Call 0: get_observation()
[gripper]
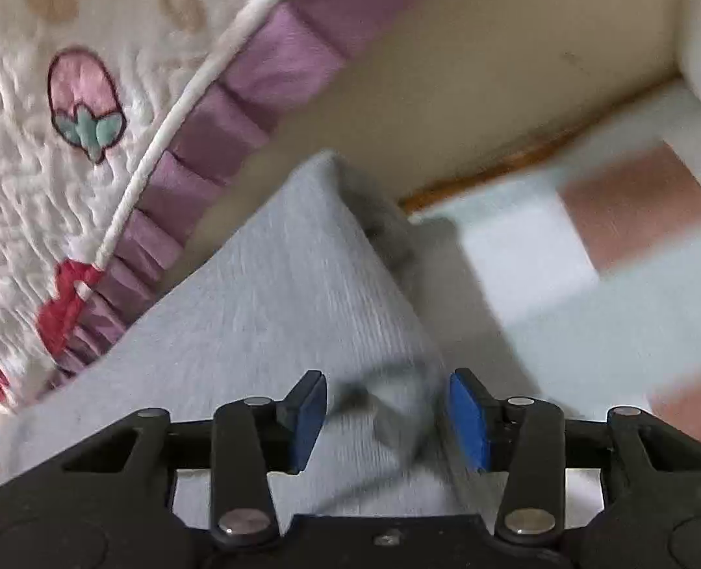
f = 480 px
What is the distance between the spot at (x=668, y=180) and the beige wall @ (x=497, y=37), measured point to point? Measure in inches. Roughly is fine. 5 in.
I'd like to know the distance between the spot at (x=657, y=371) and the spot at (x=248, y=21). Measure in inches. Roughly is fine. 10 in.
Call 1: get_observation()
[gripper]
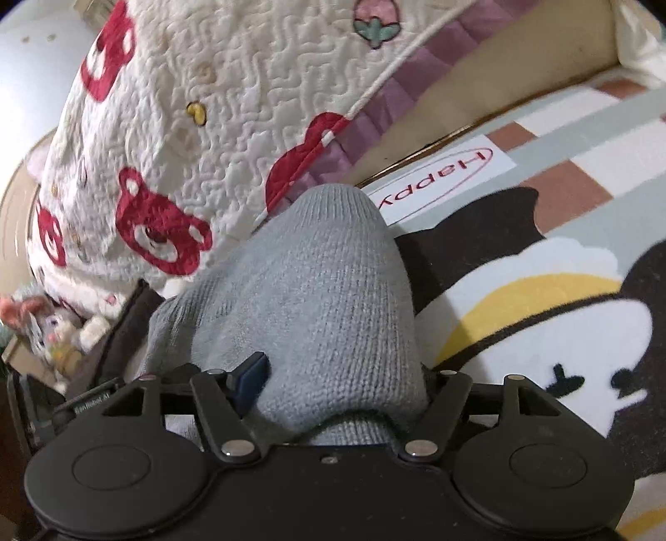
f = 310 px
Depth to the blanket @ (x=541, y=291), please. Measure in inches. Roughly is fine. 6 in.
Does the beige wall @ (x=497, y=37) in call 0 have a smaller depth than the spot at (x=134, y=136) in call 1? Yes.
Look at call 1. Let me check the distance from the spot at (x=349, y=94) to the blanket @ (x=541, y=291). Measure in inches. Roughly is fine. 13 in.
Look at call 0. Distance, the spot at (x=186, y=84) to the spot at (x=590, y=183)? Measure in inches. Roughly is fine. 9 in.
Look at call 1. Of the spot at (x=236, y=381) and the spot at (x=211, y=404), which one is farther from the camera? The spot at (x=236, y=381).
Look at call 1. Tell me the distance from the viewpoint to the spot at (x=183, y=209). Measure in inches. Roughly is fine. 20 in.
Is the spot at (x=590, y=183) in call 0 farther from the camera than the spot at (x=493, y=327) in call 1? Yes.
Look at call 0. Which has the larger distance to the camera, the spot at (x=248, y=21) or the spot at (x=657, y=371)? The spot at (x=248, y=21).
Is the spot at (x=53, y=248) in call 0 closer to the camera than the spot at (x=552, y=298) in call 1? No.
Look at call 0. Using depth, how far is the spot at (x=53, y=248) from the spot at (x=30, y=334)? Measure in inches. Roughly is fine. 6 in.
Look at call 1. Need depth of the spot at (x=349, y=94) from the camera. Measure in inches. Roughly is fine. 13 in.
